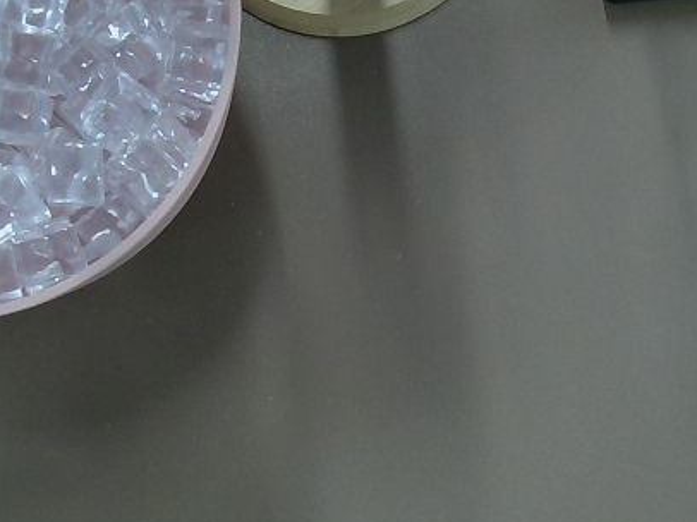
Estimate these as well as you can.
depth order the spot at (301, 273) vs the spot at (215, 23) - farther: The spot at (301, 273).
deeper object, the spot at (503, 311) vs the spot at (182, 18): The spot at (503, 311).
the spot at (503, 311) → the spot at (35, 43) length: 0.223 meters.
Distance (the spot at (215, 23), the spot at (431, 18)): 0.116 meters.
